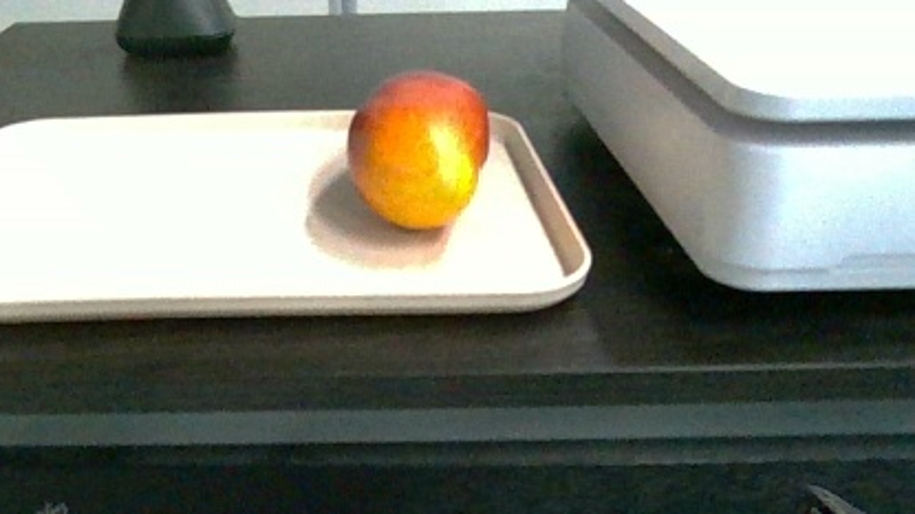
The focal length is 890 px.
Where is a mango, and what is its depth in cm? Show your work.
Pixel: (417, 148)
Opposite edges: (352, 127), (481, 171)
Size in pixels = sqrt((481 - 352)**2 + (171 - 127)**2) = 136 px
Physical size ~ 6.1 cm
Distance from the camera = focal length * physical size / size in pixels = 890 * 6.1 / 136 = 39.9 cm
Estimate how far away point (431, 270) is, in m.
0.378
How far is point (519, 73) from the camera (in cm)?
63.5
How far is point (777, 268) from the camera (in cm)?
31.3
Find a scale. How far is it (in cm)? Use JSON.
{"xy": [814, 146], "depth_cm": 29.6}
